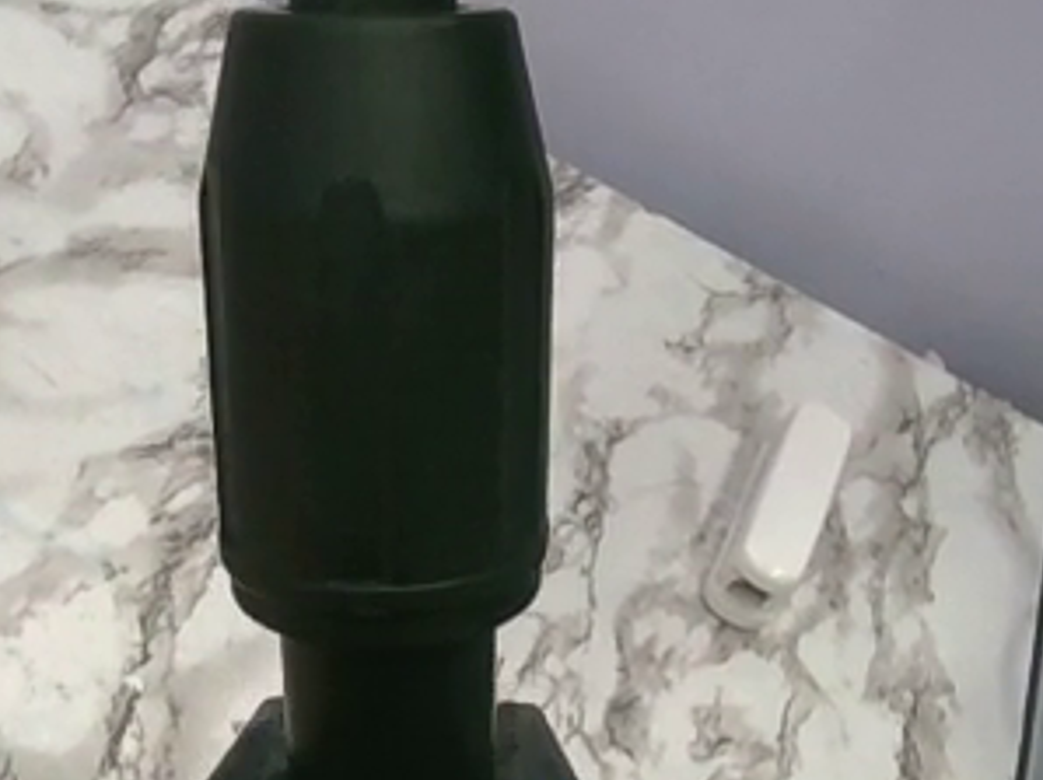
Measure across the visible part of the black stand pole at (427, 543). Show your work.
Real size ≈ 2.4 cm
Endpoints: (225, 543), (544, 543)
Size in the image = 544 − 225 = 319 px
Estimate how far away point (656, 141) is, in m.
0.70
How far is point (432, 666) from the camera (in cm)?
10.4
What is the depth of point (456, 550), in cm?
9.8
